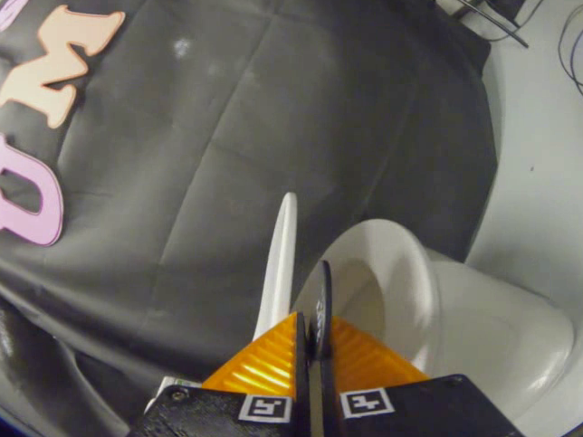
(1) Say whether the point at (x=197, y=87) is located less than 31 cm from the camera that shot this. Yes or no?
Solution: No
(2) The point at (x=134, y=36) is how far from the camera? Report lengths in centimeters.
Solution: Roughly 45.2 cm
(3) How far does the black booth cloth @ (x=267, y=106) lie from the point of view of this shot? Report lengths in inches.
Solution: Roughly 19.2 in
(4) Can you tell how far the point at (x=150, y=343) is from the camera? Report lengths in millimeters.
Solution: Roughly 591 mm
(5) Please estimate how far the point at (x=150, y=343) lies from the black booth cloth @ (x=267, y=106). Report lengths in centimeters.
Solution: Roughly 67.1 cm
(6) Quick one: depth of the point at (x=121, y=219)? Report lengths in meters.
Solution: Roughly 0.553 m
